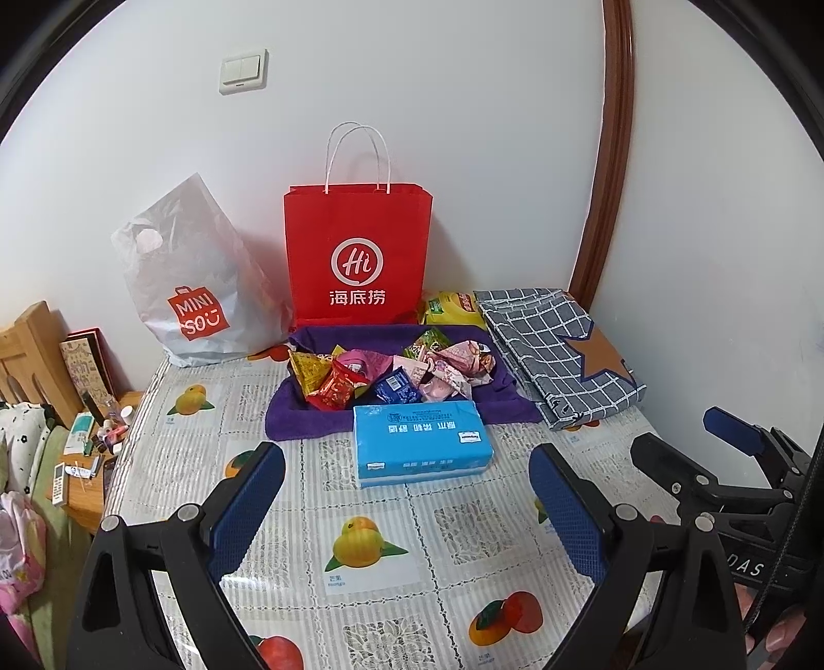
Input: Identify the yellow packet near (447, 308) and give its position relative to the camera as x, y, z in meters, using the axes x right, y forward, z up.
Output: (0.082, 0.619, 0.098)
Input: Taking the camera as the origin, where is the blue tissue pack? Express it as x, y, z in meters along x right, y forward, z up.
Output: (0.017, 0.344, -0.092)
